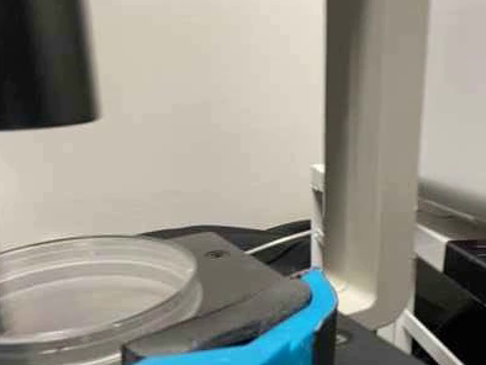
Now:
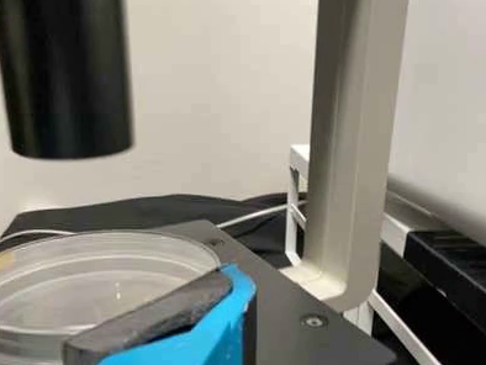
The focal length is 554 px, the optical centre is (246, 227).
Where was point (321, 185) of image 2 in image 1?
[339, 183]
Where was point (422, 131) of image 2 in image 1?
[456, 124]
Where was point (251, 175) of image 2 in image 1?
[273, 204]
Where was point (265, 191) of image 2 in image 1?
[289, 220]
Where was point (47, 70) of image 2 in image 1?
out of view
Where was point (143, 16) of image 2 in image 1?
[157, 46]
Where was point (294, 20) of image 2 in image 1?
[311, 42]
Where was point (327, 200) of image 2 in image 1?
[347, 200]
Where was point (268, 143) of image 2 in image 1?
[290, 170]
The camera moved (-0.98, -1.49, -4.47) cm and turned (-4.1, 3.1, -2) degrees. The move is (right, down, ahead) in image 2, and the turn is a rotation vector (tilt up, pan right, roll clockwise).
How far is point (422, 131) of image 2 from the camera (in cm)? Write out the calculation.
In image 1: (456, 124)
Lens distortion: small
With the camera's turn undone = (456, 124) rotated by (4.1, -3.1, 2) degrees = (429, 92)
Shift in y = 92 - 131 = -39 px
Pixels from centre = 92 - 227 = -135 px
Depth = (focal length · move down - pixels from centre · move ahead) / shift = (554 · (-1.49) - (-135) · (-4.47)) / (-39) = (-825.46 - 603.45) / (-39) = -1428.91 / (-39) = 36.6 cm
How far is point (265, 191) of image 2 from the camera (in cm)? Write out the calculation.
In image 1: (289, 220)
Lens distortion: small
With the camera's turn undone = (289, 220) rotated by (4.1, -3.1, 2) degrees = (260, 181)
Shift in y = 181 - 191 = -10 px
Pixels from centre = 181 - 227 = -46 px
Depth = (focal length · move down - pixels from centre · move ahead) / shift = (554 · (-1.49) - (-46) · (-4.47)) / (-10) = (-825.46 - 205.62) / (-10) = -1031.08 / (-10) = 103.1 cm
